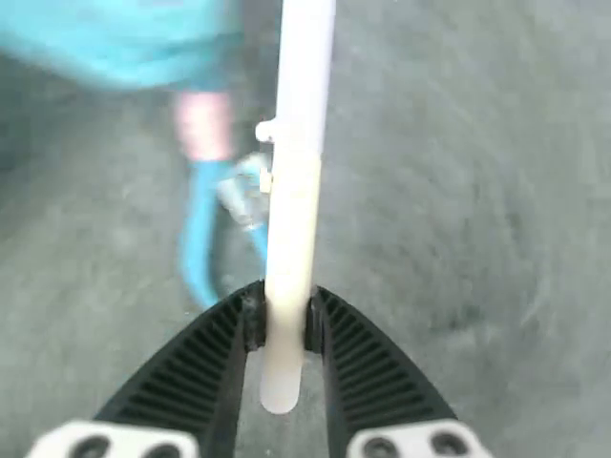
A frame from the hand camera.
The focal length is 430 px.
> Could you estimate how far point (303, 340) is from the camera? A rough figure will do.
5 inches
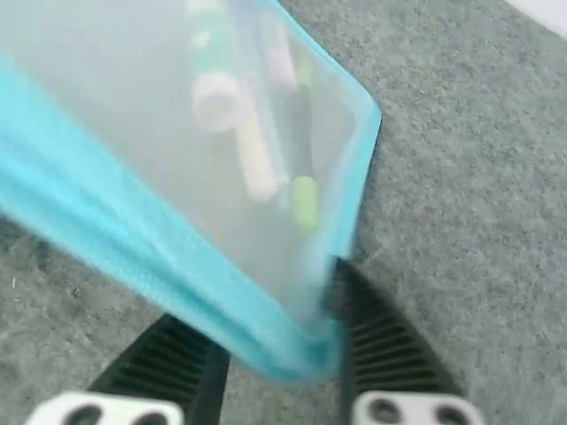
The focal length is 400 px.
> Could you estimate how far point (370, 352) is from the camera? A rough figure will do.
4 inches
